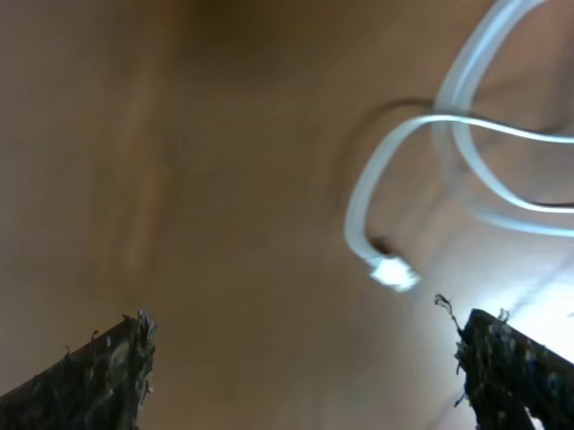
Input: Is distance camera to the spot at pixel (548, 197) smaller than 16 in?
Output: Yep.
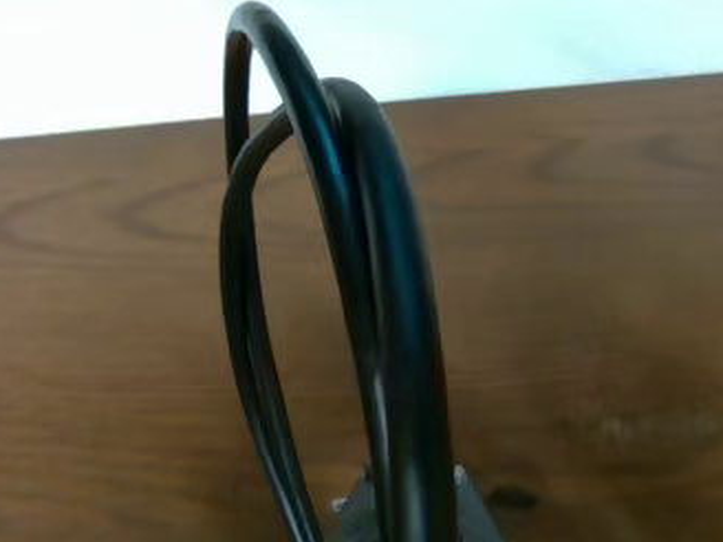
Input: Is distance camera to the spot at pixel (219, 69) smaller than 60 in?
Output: Yep.
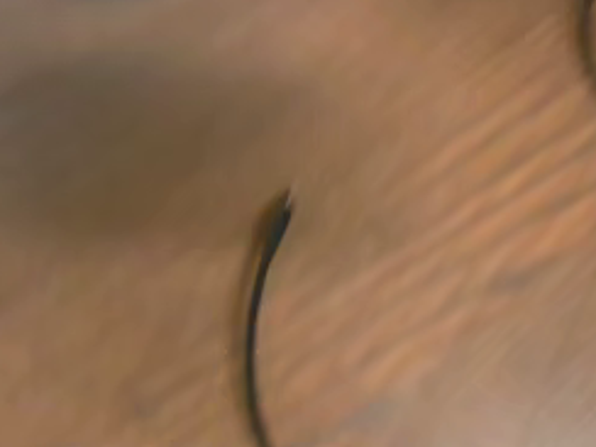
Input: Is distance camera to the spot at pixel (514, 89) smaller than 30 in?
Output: Yep.
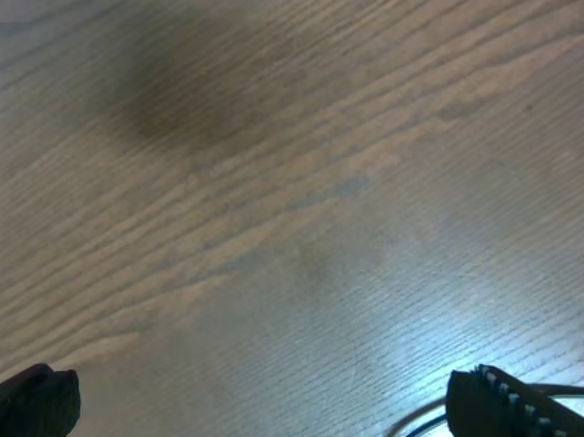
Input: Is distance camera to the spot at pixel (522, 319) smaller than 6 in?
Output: Nope.
